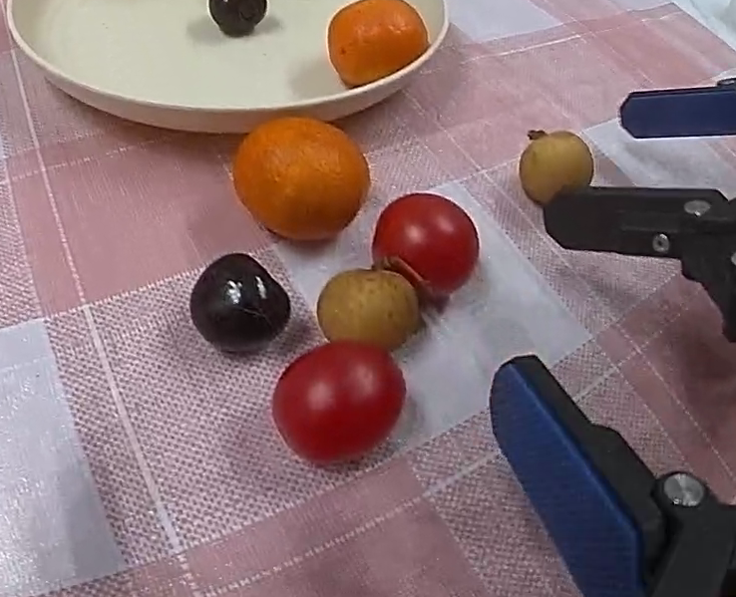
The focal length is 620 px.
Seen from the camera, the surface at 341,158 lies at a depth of 17.3 centimeters.
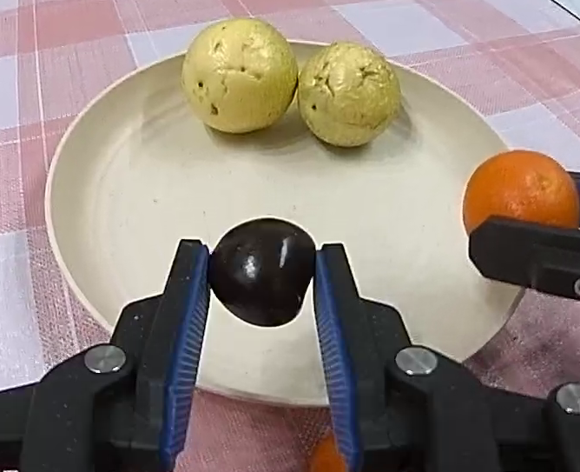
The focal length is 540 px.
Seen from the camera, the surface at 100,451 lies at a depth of 7.0 centimeters.
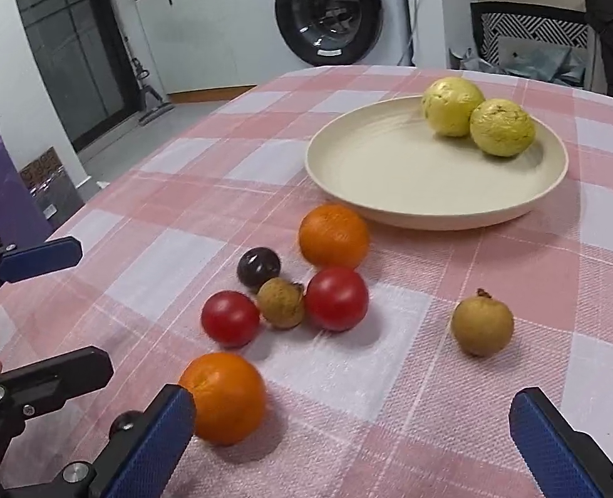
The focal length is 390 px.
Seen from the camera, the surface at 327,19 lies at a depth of 153.3 centimeters.
